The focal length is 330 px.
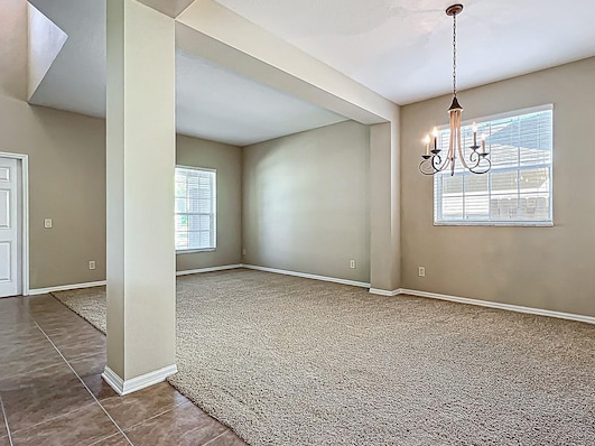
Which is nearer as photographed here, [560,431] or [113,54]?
[560,431]

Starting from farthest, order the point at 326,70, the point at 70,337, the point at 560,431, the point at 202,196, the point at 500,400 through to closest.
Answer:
the point at 202,196, the point at 326,70, the point at 70,337, the point at 500,400, the point at 560,431

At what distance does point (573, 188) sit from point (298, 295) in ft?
11.1

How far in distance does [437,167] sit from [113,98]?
12.5ft

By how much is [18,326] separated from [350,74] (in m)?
4.31

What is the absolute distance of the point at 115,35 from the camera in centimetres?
205

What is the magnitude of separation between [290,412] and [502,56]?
147 inches

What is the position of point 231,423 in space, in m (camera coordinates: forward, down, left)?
(1.68, 1.03, 0.34)

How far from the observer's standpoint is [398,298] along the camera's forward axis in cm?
440

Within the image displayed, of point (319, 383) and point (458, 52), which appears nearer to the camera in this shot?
point (319, 383)

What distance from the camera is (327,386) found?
81.3 inches

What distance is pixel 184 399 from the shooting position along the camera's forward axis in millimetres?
1919

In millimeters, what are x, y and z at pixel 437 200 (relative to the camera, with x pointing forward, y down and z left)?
(4423, -305, -1876)

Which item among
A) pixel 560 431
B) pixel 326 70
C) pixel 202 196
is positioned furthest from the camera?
pixel 202 196

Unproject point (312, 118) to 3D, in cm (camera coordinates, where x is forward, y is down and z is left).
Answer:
(531, -167, -23)

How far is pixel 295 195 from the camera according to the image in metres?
6.27

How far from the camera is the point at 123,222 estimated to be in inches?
77.8

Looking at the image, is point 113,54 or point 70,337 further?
point 70,337

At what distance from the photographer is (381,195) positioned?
15.5 ft

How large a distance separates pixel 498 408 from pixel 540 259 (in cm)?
246

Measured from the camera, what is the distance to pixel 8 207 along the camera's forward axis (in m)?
4.44

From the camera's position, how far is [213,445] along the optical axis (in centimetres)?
153

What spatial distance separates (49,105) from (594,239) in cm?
684
